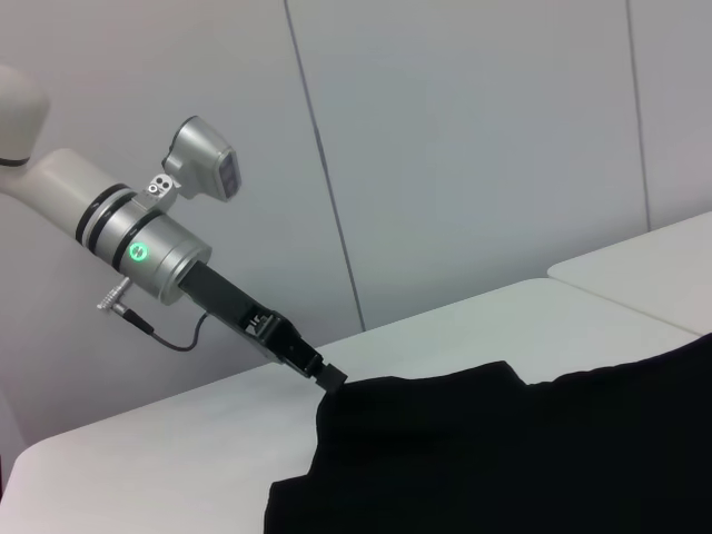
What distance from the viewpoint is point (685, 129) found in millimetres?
854

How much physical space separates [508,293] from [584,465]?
13.68 inches

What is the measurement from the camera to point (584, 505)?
0.397m

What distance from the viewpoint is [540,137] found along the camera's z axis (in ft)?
2.676

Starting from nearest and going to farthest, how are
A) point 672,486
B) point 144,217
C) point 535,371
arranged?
point 672,486
point 144,217
point 535,371

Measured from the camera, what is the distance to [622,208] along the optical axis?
86.6 cm

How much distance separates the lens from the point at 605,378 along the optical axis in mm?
528

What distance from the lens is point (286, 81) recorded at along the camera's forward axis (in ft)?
2.417

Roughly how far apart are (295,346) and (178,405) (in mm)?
230

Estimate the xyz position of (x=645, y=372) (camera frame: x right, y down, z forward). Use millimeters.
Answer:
(220, 80, 527)

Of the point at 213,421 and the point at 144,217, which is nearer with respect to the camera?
the point at 144,217

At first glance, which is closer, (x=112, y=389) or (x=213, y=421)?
(x=213, y=421)

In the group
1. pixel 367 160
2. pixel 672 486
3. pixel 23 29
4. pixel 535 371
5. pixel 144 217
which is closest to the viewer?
pixel 672 486

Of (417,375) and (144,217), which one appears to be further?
(417,375)

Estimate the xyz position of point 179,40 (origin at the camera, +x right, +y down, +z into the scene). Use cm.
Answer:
(-18.9, -23.6, 70.3)

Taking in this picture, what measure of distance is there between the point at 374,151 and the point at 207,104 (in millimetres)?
192

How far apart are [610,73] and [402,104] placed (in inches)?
10.15

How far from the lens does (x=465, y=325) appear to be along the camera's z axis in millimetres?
702

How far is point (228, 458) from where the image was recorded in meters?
0.558

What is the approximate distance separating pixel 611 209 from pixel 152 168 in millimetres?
560

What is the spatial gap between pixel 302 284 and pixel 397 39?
0.981 ft

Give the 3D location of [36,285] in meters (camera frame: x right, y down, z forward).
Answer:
(-0.354, 0.018, 0.738)

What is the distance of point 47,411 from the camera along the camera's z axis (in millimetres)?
778
